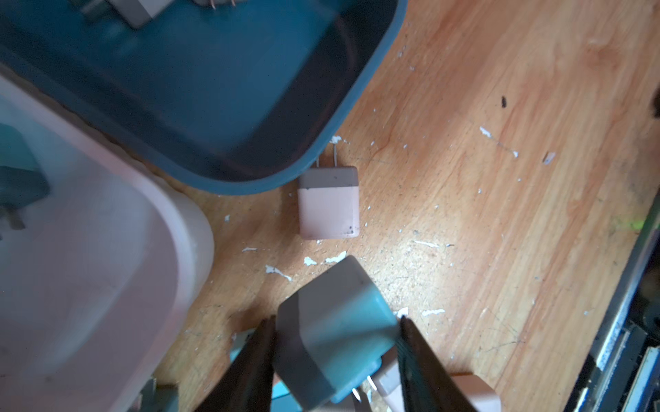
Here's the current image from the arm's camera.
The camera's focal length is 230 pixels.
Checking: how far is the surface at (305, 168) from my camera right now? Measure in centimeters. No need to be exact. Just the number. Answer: 11
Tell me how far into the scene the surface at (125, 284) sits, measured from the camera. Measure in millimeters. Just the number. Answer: 150
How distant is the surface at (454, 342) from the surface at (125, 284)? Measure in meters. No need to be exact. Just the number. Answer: 0.24
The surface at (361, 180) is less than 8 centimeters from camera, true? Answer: no
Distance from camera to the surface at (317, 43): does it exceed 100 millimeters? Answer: yes
